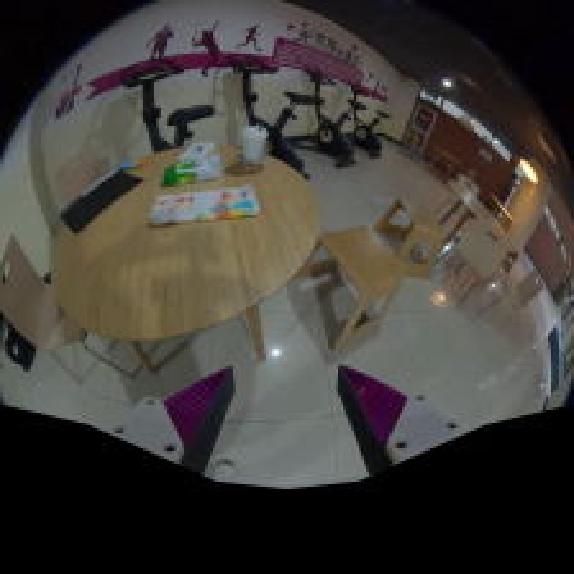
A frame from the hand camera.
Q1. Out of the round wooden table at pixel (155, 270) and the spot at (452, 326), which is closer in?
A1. The round wooden table at pixel (155, 270) is the nearer one.

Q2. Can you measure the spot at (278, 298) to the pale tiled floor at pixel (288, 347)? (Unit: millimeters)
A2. I'd say 340 millimeters.

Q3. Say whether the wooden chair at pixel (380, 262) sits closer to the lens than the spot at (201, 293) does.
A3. no

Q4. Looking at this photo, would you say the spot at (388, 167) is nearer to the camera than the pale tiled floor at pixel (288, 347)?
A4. no

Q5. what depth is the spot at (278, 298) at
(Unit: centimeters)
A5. 146.3 centimeters.

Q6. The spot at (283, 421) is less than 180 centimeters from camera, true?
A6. yes

